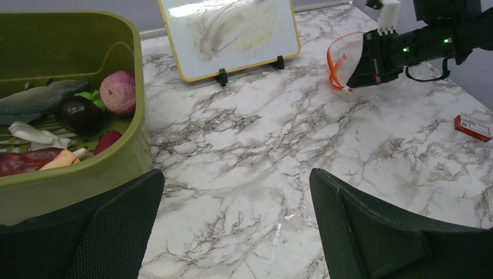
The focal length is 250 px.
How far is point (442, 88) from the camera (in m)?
0.648
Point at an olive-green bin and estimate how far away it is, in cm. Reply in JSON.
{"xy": [70, 34], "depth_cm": 38.2}
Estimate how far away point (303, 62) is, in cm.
63.6
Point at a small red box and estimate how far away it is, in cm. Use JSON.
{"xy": [472, 128], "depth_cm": 55.3}
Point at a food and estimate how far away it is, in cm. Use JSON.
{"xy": [78, 113], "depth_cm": 37.6}
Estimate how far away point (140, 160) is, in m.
0.319
